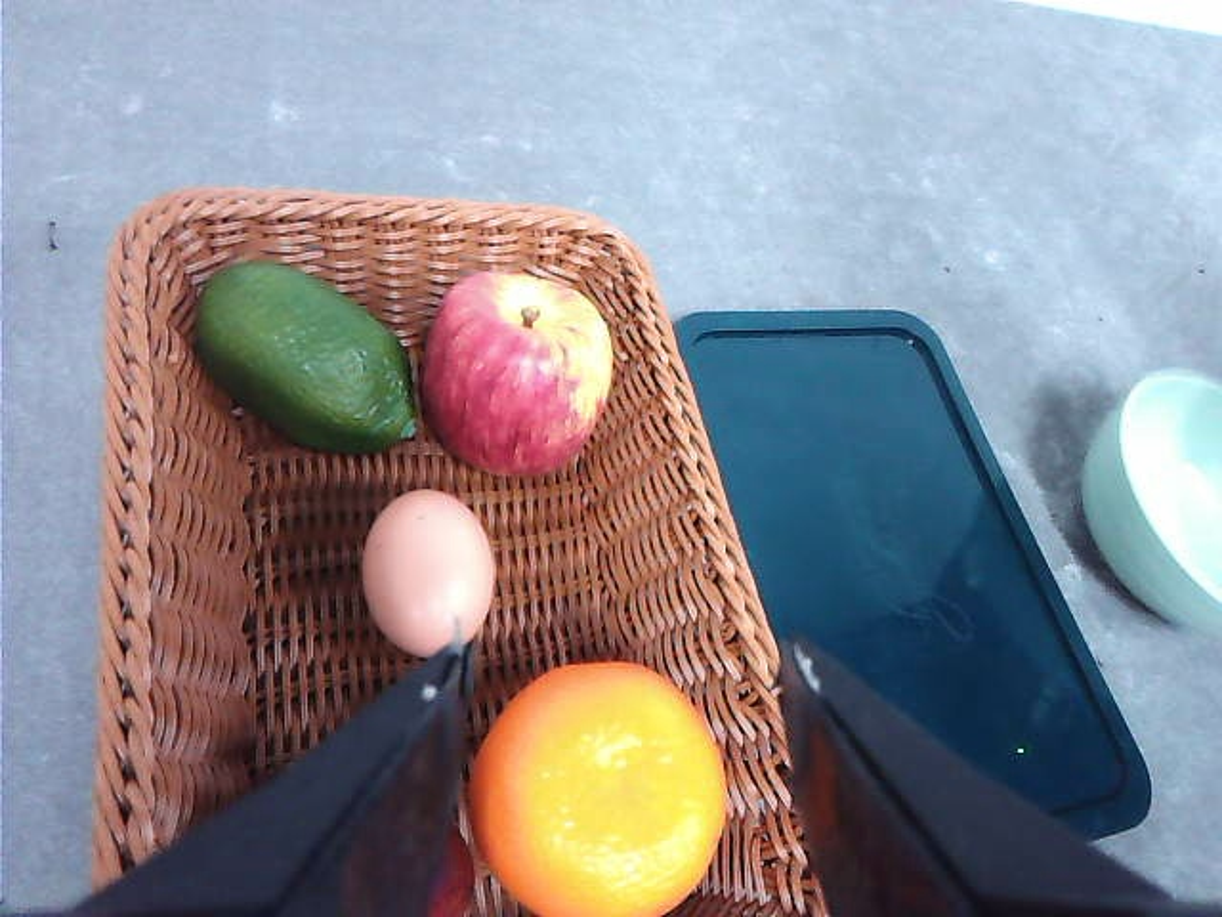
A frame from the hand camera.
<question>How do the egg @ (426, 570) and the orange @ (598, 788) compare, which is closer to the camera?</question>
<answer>orange</answer>
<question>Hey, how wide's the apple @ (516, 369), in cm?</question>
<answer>6.8</answer>
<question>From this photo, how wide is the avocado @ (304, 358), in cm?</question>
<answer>5.1</answer>
